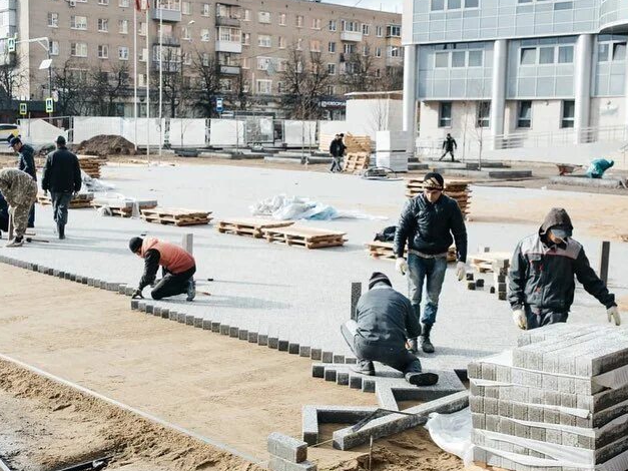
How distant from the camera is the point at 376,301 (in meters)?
8.86

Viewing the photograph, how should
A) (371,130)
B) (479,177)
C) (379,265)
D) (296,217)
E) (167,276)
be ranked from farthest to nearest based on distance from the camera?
(371,130) > (479,177) > (296,217) > (379,265) > (167,276)

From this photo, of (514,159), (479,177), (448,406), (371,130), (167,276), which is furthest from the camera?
(371,130)

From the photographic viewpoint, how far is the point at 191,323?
11090mm

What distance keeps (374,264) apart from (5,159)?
34.7 m

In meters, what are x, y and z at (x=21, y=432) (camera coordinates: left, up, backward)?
(2.47, -1.66, -7.43)

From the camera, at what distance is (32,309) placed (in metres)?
11.9

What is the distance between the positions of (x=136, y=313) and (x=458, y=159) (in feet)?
137

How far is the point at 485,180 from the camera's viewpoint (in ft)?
124

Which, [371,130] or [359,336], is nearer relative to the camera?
[359,336]

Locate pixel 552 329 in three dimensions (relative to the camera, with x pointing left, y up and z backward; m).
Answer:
(-1.83, -0.72, -6.98)

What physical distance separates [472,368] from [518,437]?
0.57 m

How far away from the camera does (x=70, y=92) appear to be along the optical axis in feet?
242

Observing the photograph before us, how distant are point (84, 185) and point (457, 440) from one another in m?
21.0

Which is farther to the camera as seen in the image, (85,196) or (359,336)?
(85,196)

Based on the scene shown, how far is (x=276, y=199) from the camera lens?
71.4 ft

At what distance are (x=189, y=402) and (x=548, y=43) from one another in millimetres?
50158

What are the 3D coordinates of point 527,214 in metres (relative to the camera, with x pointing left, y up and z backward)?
(-5.73, 0.55, -24.36)

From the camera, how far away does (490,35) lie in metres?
56.0

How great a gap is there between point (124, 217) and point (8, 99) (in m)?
53.8

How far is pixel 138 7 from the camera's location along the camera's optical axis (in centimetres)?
4321

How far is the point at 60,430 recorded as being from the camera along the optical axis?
750cm

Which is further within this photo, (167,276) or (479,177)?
(479,177)
